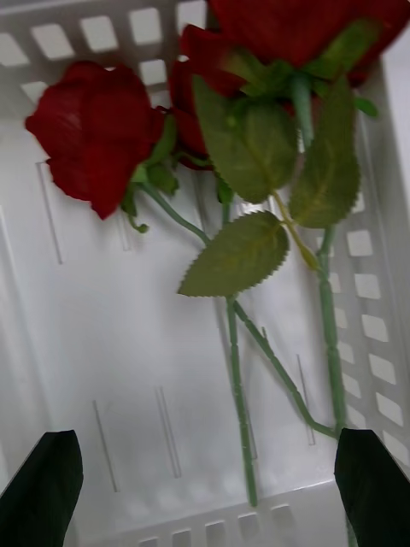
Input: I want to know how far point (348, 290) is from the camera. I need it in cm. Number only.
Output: 21.4
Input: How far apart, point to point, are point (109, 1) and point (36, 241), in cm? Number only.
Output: 15.4
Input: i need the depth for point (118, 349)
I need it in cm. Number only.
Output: 24.8
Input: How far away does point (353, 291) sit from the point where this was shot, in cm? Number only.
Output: 21.0
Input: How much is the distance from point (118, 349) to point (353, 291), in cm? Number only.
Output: 16.7
